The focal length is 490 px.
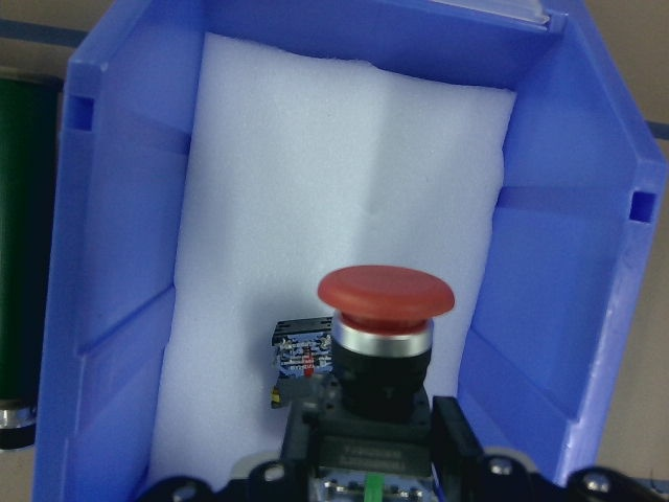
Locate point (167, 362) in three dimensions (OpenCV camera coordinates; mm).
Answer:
(-103, 68, 296)

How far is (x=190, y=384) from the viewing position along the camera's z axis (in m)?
0.30

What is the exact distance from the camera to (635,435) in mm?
336

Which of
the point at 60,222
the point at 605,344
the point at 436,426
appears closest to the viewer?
the point at 436,426

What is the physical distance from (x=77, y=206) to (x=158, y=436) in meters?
0.19

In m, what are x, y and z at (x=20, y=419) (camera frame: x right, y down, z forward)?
(-0.153, 0.082, 0.234)

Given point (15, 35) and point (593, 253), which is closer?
point (593, 253)

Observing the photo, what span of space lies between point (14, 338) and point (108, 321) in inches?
2.39

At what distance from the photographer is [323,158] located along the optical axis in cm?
28.6

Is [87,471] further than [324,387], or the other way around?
[87,471]

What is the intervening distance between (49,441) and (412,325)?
0.14m

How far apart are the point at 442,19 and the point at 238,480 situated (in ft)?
0.71

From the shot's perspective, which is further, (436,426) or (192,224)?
(192,224)

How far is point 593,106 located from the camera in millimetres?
213

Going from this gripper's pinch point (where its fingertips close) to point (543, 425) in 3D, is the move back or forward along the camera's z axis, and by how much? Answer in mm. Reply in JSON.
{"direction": "forward", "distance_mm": 59}

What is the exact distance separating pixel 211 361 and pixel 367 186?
0.467 ft

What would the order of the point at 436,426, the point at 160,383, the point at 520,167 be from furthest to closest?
the point at 160,383 → the point at 520,167 → the point at 436,426

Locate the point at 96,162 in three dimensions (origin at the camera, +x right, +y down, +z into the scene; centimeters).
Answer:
(-8.5, -3.1, 17.2)

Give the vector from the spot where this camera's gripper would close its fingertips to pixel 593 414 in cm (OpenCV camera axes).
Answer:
(9.3, 0.9, 3.8)

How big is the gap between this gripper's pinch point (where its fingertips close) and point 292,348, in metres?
0.11

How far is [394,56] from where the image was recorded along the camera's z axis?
0.27m

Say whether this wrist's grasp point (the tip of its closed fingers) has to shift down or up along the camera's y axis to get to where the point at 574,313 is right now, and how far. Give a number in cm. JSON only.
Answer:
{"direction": "up", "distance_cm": 3.1}

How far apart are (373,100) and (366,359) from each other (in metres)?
0.18

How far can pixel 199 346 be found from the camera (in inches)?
11.64

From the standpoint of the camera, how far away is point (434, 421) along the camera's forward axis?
0.485 feet

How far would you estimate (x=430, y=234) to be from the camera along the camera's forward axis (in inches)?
11.65

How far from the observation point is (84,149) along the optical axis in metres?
0.17
